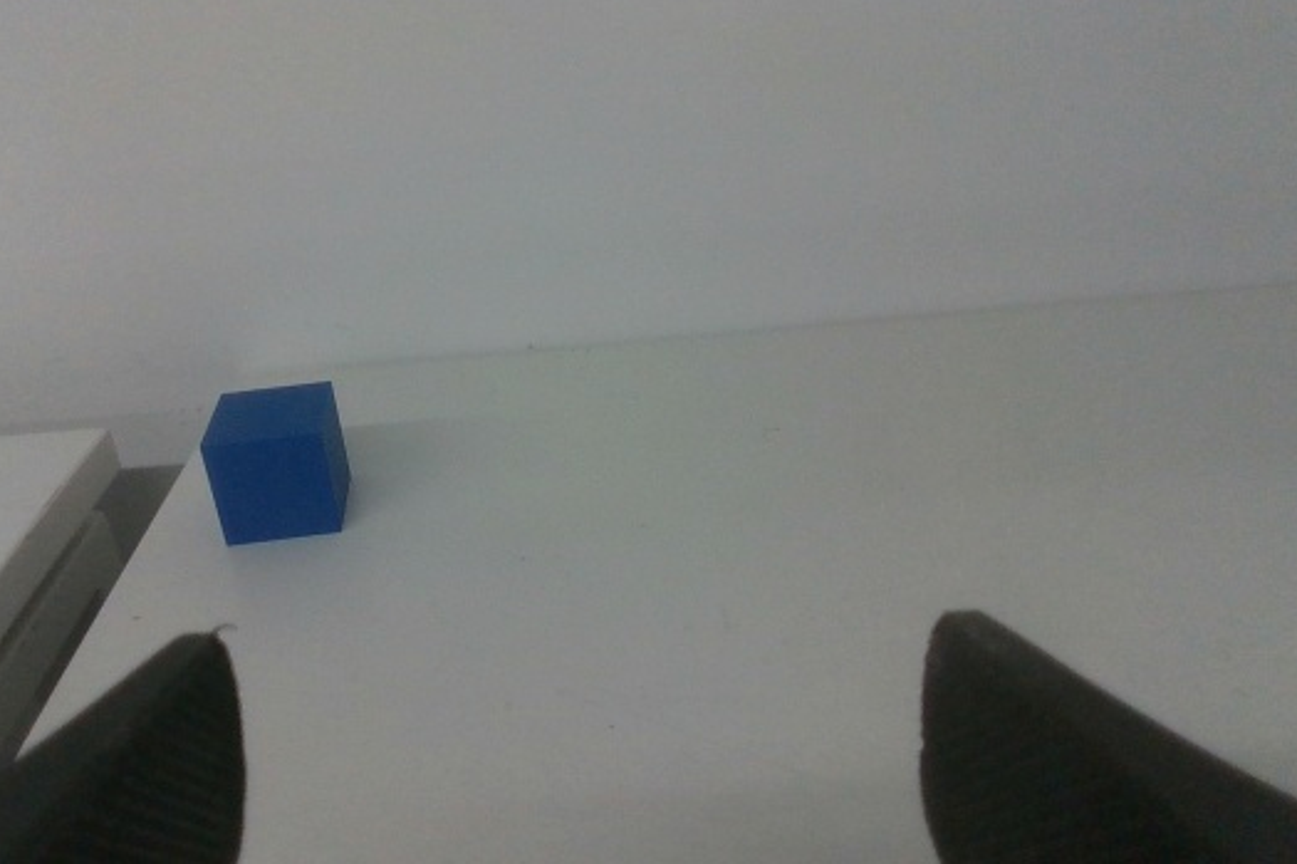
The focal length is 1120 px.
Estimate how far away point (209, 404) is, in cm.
65.8
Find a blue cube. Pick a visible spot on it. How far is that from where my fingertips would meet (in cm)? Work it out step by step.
Where the fingertips would meet: at (580, 711), depth: about 11.9 cm
Blue cube: at (273, 446), depth: about 46.3 cm
Ahead = object depth - fingertip depth = 46.3 - 11.9 = 34.4 cm
Right of the fingertips: about -11.5 cm
Down from the fingertips: about -2.0 cm
Straight-line distance = sqrt(ahead^2 + right^2 + down^2) = sqrt(34.4^2 + (-11.5)^2 + (-2.0)^2) = 36.3 cm
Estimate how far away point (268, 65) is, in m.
0.569
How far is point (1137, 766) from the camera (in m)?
0.084
